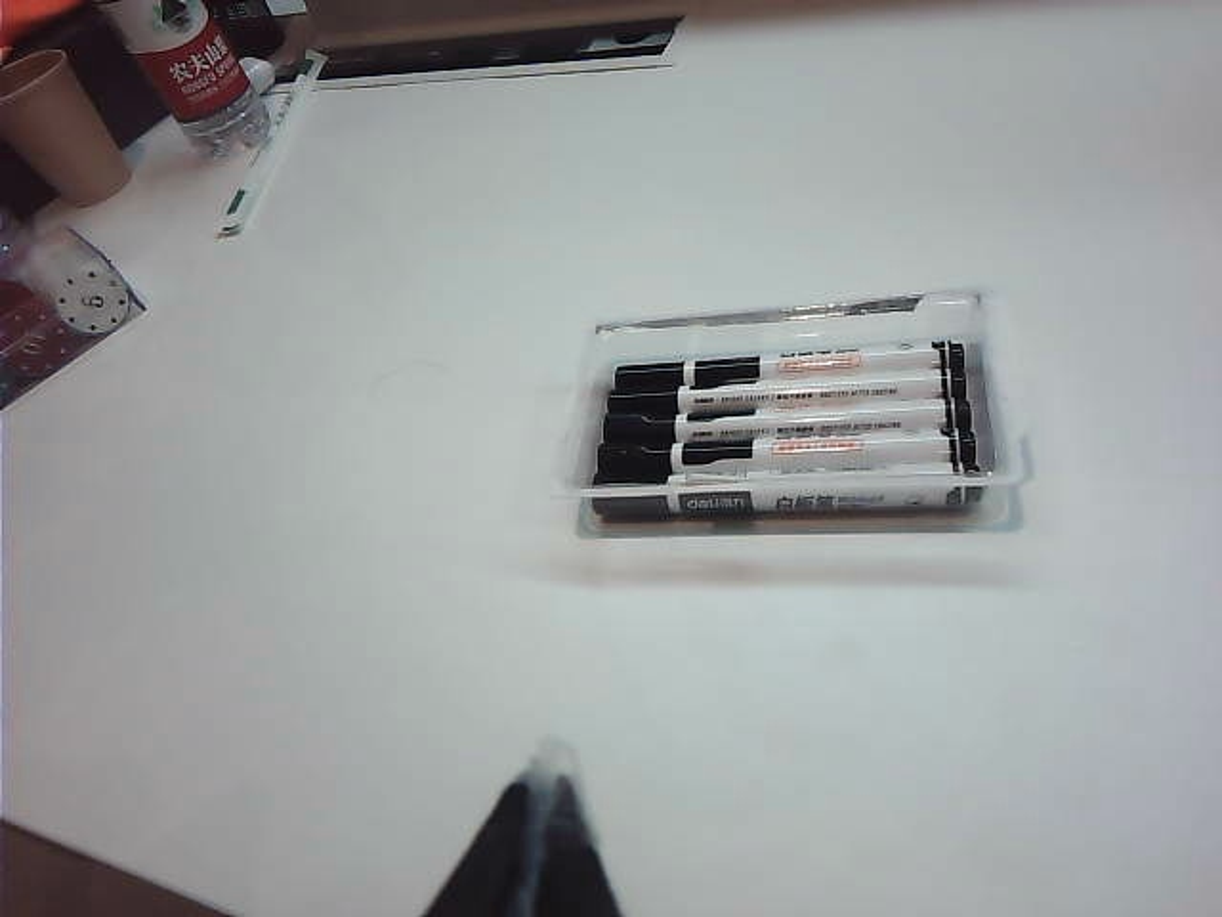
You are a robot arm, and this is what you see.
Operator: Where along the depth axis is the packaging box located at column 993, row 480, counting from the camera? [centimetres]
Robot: 30.5 cm
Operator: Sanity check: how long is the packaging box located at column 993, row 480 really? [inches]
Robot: 6.9 in
